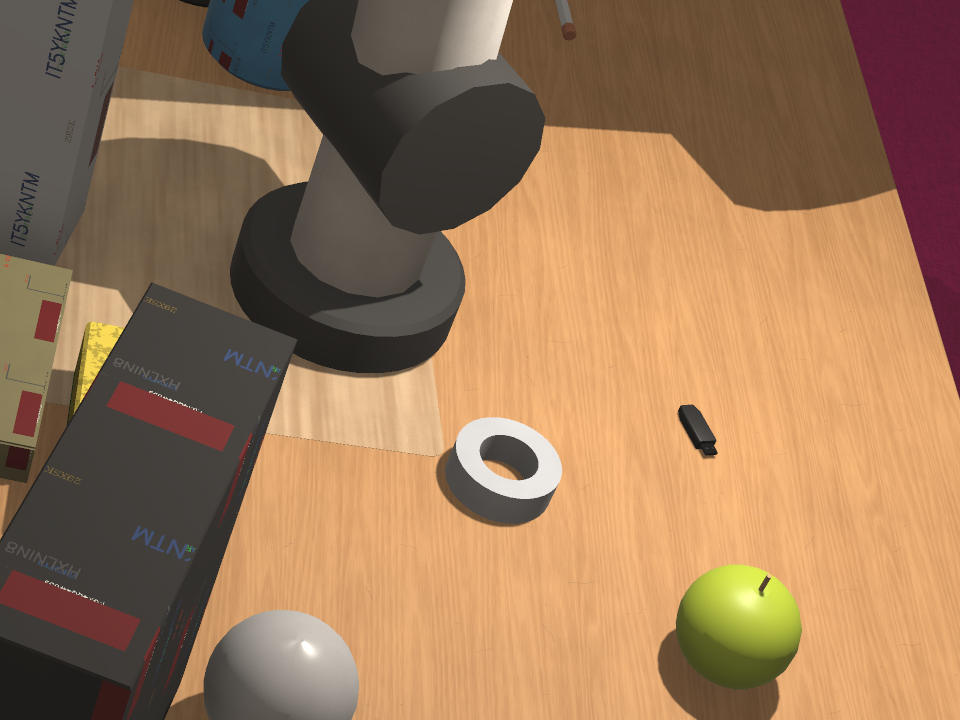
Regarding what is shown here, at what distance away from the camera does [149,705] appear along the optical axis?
0.75 m

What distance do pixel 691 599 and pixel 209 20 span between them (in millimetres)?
494

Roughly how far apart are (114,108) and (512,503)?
35.6cm

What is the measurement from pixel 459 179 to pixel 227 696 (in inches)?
11.97

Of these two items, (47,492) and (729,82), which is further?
(729,82)

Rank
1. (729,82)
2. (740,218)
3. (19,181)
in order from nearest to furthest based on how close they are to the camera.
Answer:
(19,181) < (740,218) < (729,82)

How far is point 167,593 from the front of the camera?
666 millimetres

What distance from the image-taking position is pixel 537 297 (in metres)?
1.19

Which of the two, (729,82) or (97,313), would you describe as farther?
(729,82)

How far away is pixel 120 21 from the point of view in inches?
39.97

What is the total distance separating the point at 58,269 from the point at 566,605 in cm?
30.9

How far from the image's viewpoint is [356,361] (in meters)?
1.09

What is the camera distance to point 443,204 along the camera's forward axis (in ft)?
3.41

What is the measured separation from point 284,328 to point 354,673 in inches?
10.14

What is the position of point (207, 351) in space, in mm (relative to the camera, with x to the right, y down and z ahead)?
(-100, -3, 755)

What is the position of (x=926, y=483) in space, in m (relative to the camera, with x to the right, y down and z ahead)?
(0.256, 0.071, 1.178)

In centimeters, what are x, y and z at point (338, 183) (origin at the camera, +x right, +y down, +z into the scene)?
(-7.2, -9.0, 105.3)

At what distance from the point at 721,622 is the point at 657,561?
0.09 metres

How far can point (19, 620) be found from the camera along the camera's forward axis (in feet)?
2.10

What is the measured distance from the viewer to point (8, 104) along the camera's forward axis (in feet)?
3.33

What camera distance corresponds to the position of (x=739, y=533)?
3.603 feet

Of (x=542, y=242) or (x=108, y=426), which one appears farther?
(x=542, y=242)

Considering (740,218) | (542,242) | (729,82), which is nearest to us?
(542,242)
